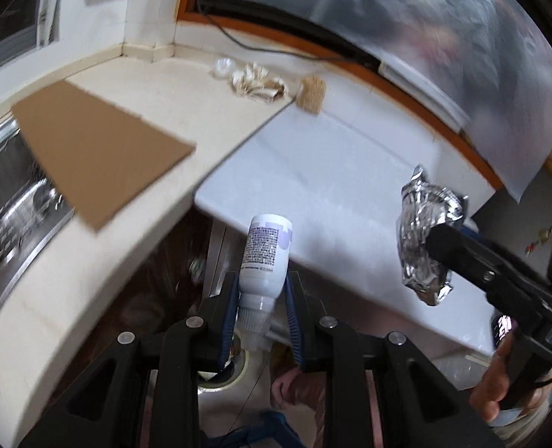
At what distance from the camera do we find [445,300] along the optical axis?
282 mm

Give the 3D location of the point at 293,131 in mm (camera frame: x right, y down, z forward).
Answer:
(31, -156, 368)

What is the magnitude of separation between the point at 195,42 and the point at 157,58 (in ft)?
0.370

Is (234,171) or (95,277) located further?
(234,171)

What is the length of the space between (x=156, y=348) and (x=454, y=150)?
0.592 m

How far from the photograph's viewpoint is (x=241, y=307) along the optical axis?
0.345ft

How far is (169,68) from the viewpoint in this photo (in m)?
0.394

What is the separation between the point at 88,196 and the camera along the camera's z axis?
175mm

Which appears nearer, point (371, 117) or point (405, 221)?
point (405, 221)

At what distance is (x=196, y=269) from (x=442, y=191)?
1.513 feet

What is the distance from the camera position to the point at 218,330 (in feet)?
0.240

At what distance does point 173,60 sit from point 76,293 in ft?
1.831

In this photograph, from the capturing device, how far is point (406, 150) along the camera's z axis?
0.450m

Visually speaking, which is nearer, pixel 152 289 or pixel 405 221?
pixel 405 221

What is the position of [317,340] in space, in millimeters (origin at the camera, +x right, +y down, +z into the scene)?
(15, 40, 71)

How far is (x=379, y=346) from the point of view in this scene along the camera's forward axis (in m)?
0.068

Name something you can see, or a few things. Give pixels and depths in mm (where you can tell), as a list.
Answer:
- small white bottle [266,250]: 114 mm
- brown cardboard sheet [96,149]: 209 mm
- steel sink [3,198]

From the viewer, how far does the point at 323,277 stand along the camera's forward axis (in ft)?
0.786
